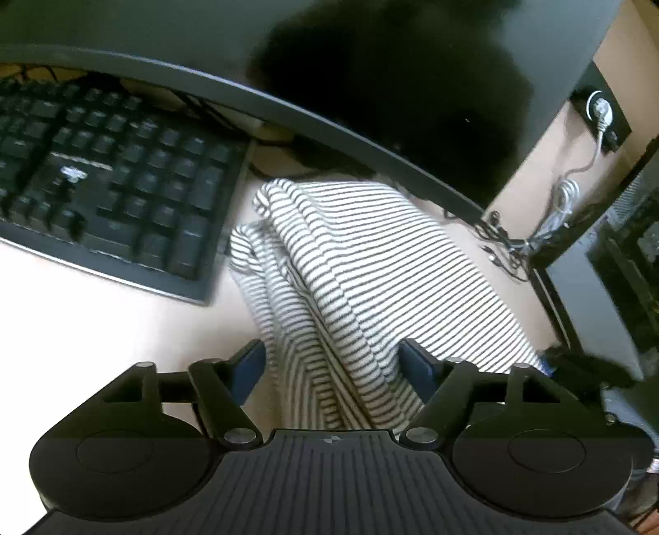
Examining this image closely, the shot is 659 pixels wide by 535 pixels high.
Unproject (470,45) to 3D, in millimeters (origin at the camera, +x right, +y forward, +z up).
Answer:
(87, 138, 144)

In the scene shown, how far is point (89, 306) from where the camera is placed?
132 millimetres

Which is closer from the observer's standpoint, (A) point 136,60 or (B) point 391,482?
(B) point 391,482

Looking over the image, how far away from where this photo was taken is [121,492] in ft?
0.118

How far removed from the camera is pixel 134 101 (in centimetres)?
16.2

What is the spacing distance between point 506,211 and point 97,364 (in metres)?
0.604

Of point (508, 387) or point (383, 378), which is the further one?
point (383, 378)

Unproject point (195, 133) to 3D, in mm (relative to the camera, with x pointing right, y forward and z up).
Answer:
(-94, 181, 98)

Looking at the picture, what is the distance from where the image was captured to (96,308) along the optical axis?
0.134 metres

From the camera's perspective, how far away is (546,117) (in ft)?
0.550

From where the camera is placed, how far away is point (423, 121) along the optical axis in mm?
176

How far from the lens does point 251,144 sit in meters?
0.212

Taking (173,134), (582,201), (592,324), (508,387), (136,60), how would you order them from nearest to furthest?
(508,387) → (136,60) → (173,134) → (592,324) → (582,201)

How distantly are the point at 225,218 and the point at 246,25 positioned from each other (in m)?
0.118

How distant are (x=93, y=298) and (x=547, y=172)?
0.628 meters

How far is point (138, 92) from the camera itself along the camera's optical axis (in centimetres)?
16.5

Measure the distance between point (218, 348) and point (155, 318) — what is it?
40 millimetres

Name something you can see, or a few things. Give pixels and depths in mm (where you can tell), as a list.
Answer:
- wall socket (601, 111)
- dark computer case (618, 280)
- black keyboard (111, 198): 140 mm
- black-and-white striped garment (363, 264)
- dark curved monitor (330, 62): 147 mm
